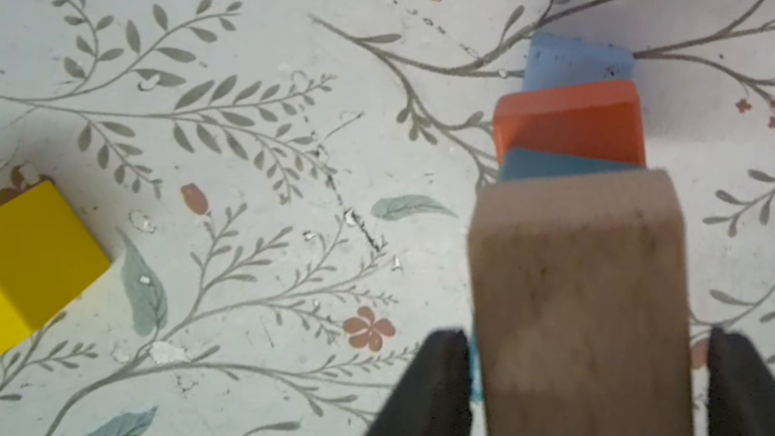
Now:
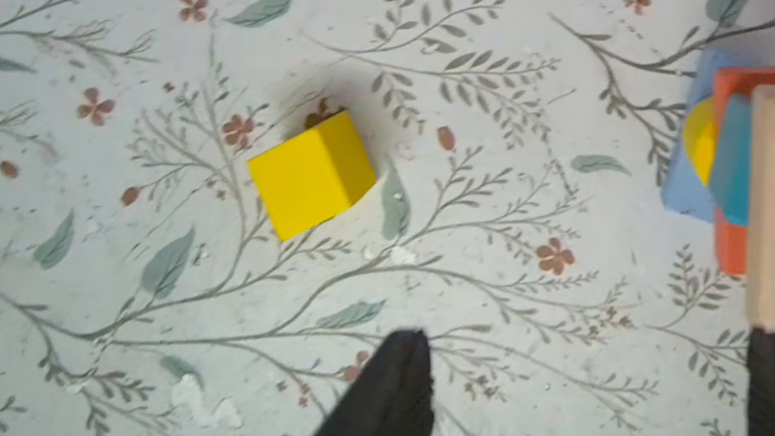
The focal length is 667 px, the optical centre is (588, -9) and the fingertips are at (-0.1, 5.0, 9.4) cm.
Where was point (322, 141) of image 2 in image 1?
out of view
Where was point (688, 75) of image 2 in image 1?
[516, 75]
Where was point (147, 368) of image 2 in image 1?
out of view
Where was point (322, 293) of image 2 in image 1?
[72, 409]
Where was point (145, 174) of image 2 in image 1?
out of view
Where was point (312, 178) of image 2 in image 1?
out of view
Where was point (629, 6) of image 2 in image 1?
out of view
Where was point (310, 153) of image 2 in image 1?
out of view
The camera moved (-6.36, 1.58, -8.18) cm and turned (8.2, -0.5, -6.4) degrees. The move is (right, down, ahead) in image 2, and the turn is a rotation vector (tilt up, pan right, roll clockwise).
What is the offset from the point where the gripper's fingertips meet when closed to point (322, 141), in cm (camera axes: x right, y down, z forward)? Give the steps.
Same point in image 1: out of view, so can't triangulate
Estimated depth ≈ 23.9 cm
Right of the camera ≈ -9.5 cm
Down from the camera ≈ 5.0 cm
From the fingertips = (right, down, depth) - fingertips = (-9.5, 5.0, 23.9) - (-0.1, 5.0, 9.4) = (-9.4, 0.0, 14.5) cm
Between the fingers? no
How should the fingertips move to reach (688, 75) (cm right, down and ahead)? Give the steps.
Same point in image 1: (516, 75)
Lens distortion: small
Corrected for the turn = (516, 75) rotated by (-8.2, 0.5, 6.4) degrees = (505, 166)
Disparity in x = 505 - 688 = -183 px
Pixels from centre = 505 - 588 = -83 px
Depth = (focal length * move right - pixels from centre * move ahead) / disparity = (667 * (-6.36) - (-83) * (-8.18)) / (-183) = (-4242.12 - 678.94) / (-183) = -4921.06 / (-183) = 26.9 cm
Right of the camera ≈ 4.1 cm
Down from the camera ≈ 3.1 cm
From the fingertips = (right, down, depth) - fingertips = (4.1, 3.1, 26.9) - (-0.1, 5.0, 9.4) = (4.2, -1.9, 17.5) cm
Between the fingers? no
